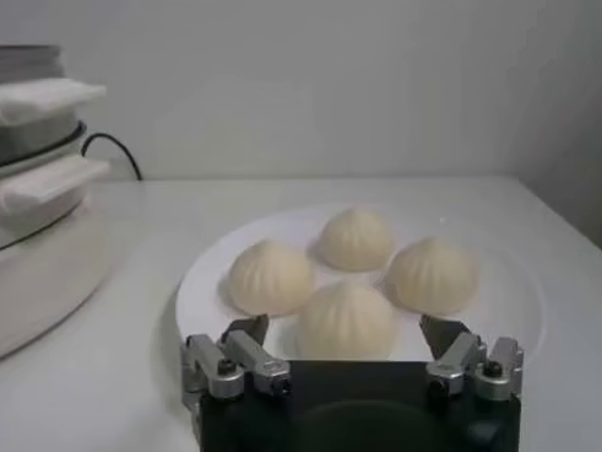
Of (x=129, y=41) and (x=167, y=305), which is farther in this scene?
(x=129, y=41)

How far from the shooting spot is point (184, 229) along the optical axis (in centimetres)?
53.3

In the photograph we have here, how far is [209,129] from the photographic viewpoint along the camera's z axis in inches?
25.54

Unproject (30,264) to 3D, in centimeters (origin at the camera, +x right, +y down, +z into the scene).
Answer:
(-21.2, 3.0, 32.8)

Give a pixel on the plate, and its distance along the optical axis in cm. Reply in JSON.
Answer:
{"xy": [283, 334], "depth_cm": 33.5}

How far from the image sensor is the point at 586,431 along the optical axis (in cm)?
24.8

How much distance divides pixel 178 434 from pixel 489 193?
0.551 m

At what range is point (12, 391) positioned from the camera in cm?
30.4

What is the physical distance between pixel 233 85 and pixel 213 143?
98mm

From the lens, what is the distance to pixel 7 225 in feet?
1.011

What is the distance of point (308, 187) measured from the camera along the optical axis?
2.144 ft

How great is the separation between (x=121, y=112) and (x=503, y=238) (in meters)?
0.589

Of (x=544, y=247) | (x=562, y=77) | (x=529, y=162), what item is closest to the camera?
(x=544, y=247)

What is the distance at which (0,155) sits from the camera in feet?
0.950

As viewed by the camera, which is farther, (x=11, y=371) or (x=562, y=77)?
(x=562, y=77)

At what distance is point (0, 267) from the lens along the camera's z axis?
307 millimetres

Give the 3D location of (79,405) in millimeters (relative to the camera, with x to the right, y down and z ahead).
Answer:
(-155, 126, 289)

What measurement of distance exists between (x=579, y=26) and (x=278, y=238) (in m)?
0.518
